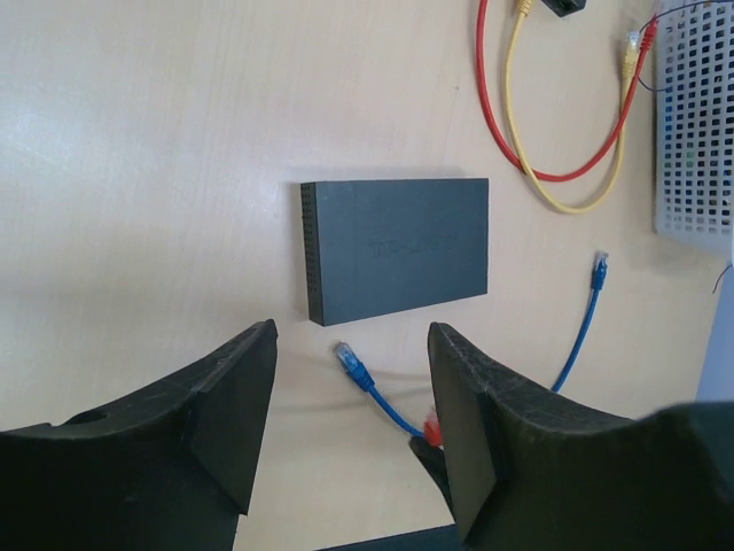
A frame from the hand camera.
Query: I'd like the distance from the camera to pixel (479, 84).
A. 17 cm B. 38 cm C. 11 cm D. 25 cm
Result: B.
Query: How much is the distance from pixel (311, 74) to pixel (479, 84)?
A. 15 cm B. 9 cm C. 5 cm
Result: A.
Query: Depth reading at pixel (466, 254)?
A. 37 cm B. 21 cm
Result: A.
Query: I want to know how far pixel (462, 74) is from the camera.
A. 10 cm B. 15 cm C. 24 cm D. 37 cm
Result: D.
